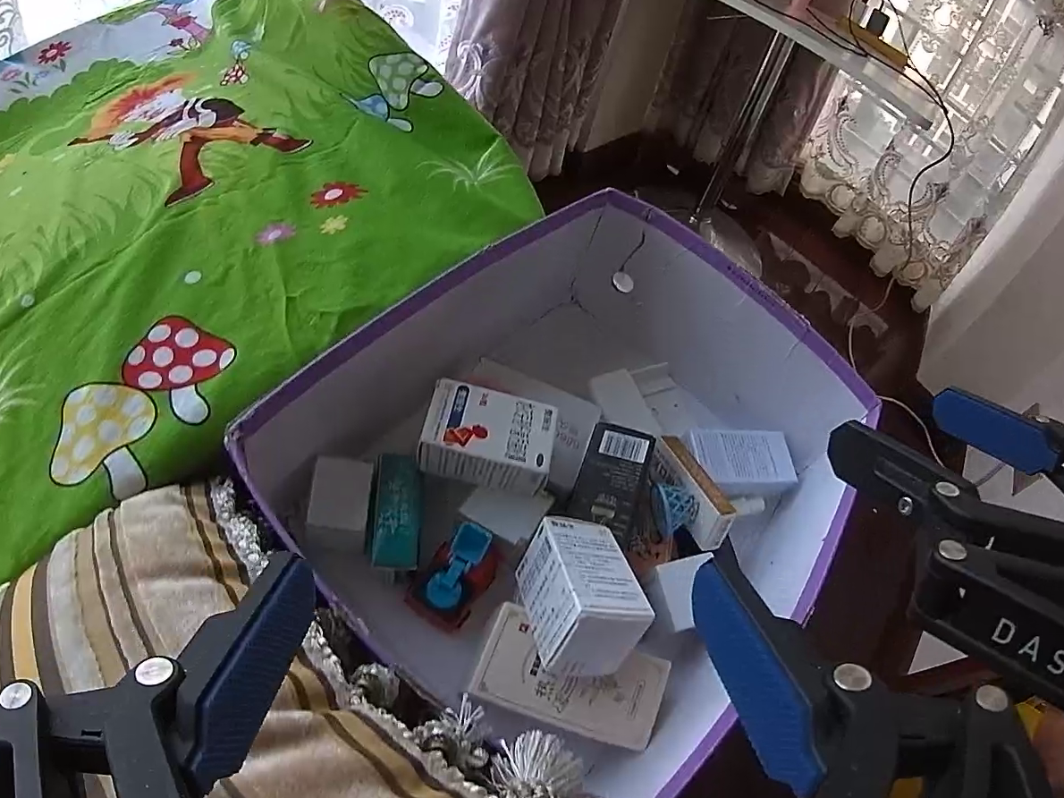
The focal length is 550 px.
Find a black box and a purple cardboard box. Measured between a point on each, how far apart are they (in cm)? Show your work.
Black box: at (614, 475), depth: about 31.1 cm
Purple cardboard box: at (726, 336), depth: about 37.1 cm
Difference in the image plane: about 13.2 cm
Depth difference = 37.1 - 31.1 = 6.0 cm
Total distance = sqrt(difference in the image plane^2 + depth difference^2) = sqrt(13.2^2 + 6.0^2) = 14.5 cm
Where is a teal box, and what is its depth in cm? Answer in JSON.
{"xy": [397, 511], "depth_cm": 29.7}
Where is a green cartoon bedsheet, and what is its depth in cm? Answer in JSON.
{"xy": [91, 220], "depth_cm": 28.8}
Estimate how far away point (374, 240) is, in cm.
30.3
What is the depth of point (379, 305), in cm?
27.9
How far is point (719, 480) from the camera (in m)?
0.336
